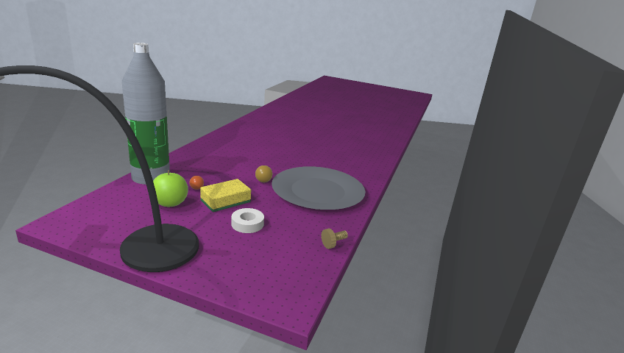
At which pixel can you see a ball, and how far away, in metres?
(263, 173), 1.017 metres

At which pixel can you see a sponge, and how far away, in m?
[225, 195], 0.897 m

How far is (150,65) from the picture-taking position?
0.891m

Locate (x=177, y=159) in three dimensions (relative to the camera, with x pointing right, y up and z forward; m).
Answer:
(-0.360, 0.046, 1.119)

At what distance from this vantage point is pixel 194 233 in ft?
2.597

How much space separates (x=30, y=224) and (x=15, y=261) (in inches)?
54.52

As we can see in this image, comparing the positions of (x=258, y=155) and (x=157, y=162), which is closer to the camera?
(x=157, y=162)

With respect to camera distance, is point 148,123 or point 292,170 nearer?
point 148,123

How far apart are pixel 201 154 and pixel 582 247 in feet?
7.694

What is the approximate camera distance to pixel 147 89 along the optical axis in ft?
2.905

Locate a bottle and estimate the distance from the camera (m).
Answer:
(146, 113), 0.906 m

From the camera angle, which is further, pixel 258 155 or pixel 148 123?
pixel 258 155

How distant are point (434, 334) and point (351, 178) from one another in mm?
670

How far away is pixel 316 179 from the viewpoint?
1.080 meters

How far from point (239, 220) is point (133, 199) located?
25.5cm

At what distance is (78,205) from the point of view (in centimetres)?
86.7

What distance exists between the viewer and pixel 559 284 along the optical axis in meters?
2.112

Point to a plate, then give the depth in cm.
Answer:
[318,187], 103.6 cm

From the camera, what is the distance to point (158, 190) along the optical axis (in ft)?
2.809

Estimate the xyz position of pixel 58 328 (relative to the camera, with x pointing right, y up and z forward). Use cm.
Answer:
(-95.3, -57.1, 157.0)

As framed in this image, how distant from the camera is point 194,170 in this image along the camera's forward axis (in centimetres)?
106.4
